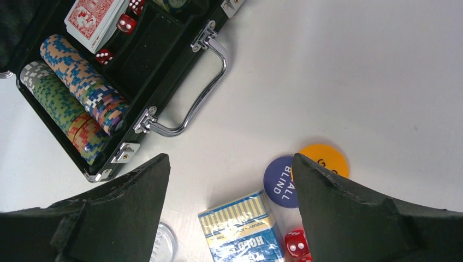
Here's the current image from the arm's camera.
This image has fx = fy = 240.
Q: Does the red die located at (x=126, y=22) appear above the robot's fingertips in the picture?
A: Yes.
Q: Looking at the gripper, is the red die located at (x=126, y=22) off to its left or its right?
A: Easy: left.
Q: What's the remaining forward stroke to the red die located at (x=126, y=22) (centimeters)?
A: About 18.8 centimeters along the axis.
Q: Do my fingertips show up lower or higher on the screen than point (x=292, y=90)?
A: In the picture, the fingertips appear lower than point (x=292, y=90).
